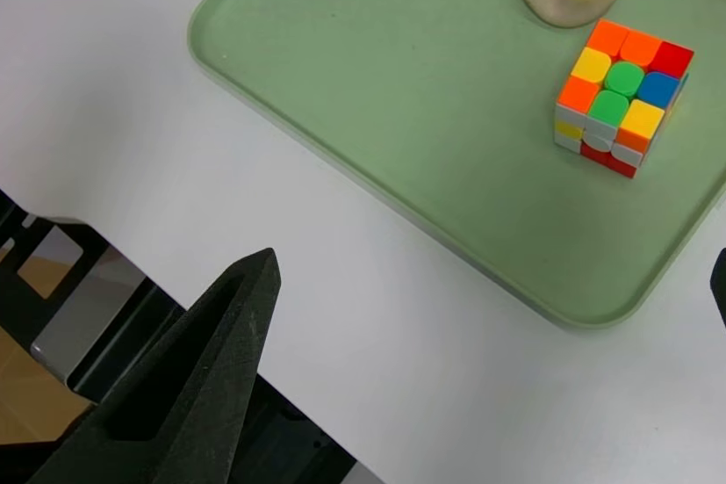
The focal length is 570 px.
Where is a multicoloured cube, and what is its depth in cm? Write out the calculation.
Location: (625, 81)
Edges: (587, 156), (648, 34)
Size in pixels = sqrt((648 - 587)^2 + (156 - 34)^2) = 136 px
Physical size: about 7.3 cm
Depth = focal length * physical size / size in pixels = 570 * 7.3 / 136 = 30.6 cm
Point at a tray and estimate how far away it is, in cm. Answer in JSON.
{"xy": [406, 66], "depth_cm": 39.3}
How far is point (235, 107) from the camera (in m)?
0.415
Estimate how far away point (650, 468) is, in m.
0.324
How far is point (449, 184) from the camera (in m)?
0.373
